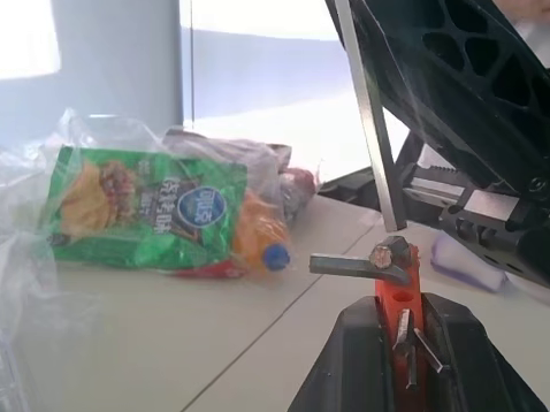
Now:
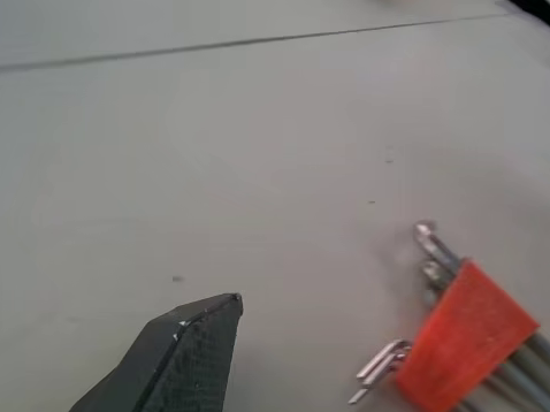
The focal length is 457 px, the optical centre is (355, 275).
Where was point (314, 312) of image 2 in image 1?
out of view
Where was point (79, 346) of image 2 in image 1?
out of view
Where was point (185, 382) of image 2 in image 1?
on the gripper
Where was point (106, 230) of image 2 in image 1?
out of view
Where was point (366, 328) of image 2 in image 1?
out of view
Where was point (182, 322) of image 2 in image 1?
on the gripper
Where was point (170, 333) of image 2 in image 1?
on the gripper
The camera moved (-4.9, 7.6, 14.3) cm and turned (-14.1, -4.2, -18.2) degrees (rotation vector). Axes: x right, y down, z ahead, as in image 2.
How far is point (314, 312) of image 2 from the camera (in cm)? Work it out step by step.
Match in image 1: out of view, so can't triangulate
Depth ≈ 12.1 cm
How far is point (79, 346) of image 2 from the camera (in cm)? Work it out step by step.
Match in image 1: out of view, so can't triangulate
Depth ≈ 9.1 cm
